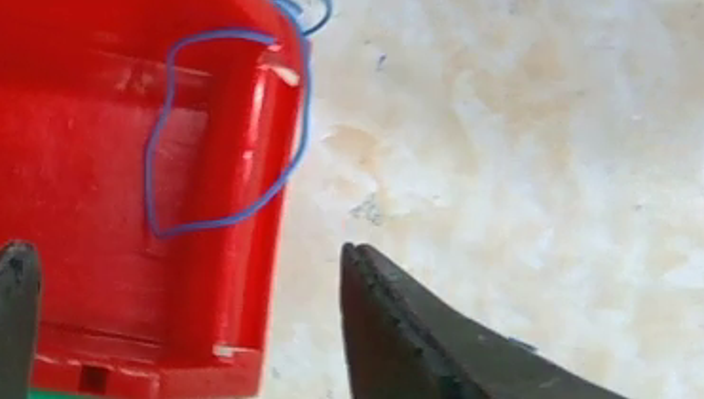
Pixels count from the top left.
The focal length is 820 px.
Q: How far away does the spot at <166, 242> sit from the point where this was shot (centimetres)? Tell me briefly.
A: Seen from the camera, the spot at <166, 242> lies at a depth of 28.5 centimetres.
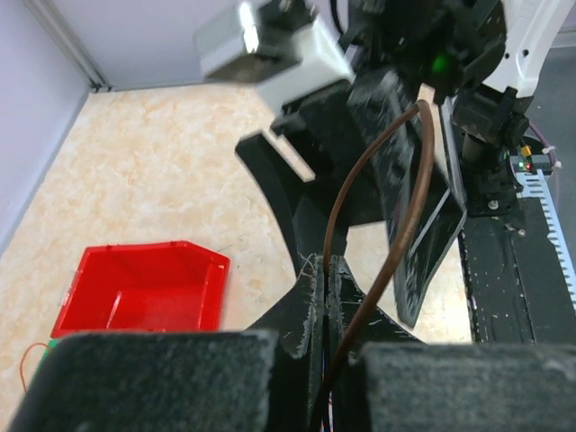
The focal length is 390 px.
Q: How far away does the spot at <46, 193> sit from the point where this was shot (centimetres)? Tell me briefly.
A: Seen from the camera, the spot at <46, 193> lies at a depth of 72.4 centimetres.
